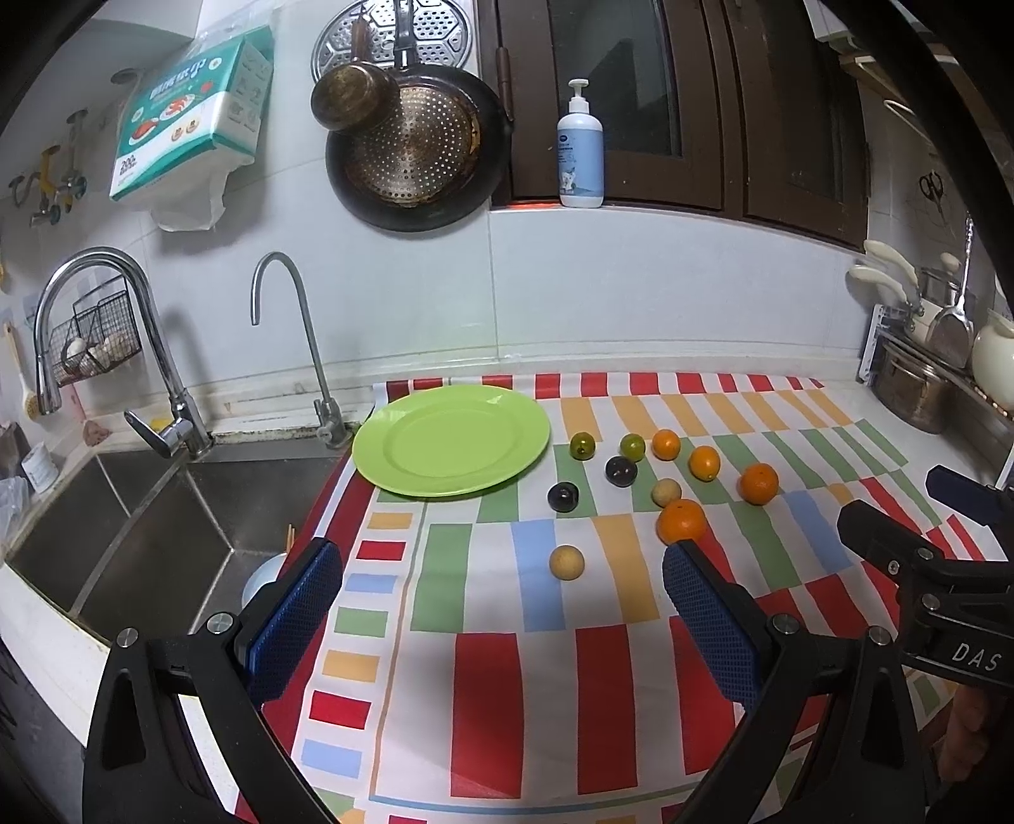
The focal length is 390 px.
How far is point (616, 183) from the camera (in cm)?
46.0
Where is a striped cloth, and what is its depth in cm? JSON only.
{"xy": [482, 710], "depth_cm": 18.9}
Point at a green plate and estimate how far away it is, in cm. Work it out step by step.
Position in the image: (406, 469)
Endpoints: (353, 460), (549, 422)
Size in the image = sqrt((549 - 353)^2 + (460 - 422)^2) = 200 px
True size ≈ 21.6 cm
Distance = focal length * true size / size in the image = 390 * 21.6 / 200 = 42.1 cm
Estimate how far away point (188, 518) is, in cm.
46.0
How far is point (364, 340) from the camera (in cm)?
51.3
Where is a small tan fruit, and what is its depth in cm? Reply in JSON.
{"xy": [566, 561], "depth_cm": 26.5}
